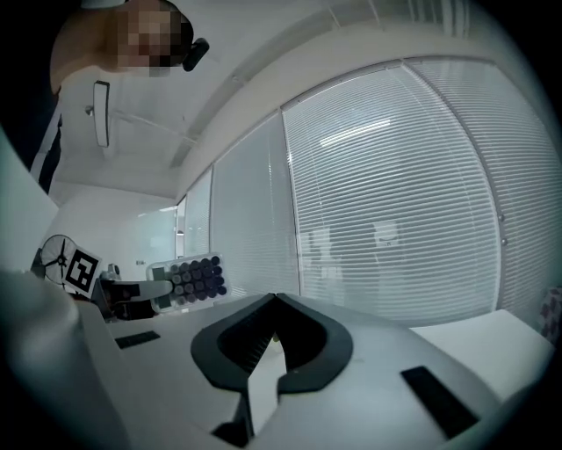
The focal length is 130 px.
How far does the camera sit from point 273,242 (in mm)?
834

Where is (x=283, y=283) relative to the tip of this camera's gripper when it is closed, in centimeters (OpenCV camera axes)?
(2.3, 29.9, 66.1)

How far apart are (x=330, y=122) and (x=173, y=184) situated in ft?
10.464

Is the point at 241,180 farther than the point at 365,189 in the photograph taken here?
Yes

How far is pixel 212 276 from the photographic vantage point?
0.701 feet

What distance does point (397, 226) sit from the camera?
45.1cm

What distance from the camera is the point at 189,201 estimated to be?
1.873 metres

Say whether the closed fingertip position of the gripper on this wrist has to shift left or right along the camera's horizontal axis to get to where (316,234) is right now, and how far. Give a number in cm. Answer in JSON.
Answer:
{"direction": "right", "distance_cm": 19.3}

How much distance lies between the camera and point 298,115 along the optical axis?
784mm

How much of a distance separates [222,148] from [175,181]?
6.578ft

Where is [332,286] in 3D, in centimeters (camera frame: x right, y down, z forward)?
(25.5, 30.3, 59.7)

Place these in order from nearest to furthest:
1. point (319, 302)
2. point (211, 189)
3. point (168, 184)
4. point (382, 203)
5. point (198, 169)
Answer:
point (382, 203), point (319, 302), point (211, 189), point (198, 169), point (168, 184)

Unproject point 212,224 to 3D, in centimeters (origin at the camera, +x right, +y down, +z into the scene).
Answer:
(-71.7, -1.1, 131.8)

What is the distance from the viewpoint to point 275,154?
88.1 centimetres

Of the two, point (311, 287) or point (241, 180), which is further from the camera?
point (241, 180)

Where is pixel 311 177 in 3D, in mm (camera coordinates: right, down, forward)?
(172, -272, 709)

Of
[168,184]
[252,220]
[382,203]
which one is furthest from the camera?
[168,184]

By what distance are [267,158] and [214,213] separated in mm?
805

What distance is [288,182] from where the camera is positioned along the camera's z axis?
799 millimetres

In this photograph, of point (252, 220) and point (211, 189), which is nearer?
point (252, 220)

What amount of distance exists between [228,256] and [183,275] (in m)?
0.983

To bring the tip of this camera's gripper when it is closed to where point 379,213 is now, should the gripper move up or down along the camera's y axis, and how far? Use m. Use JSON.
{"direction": "up", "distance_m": 0.107}

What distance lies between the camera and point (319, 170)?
0.684 meters

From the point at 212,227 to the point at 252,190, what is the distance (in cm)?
66.3

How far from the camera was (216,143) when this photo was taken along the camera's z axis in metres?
1.451

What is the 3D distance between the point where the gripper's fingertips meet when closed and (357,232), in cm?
57.2

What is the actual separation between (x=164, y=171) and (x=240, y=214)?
274.5 cm
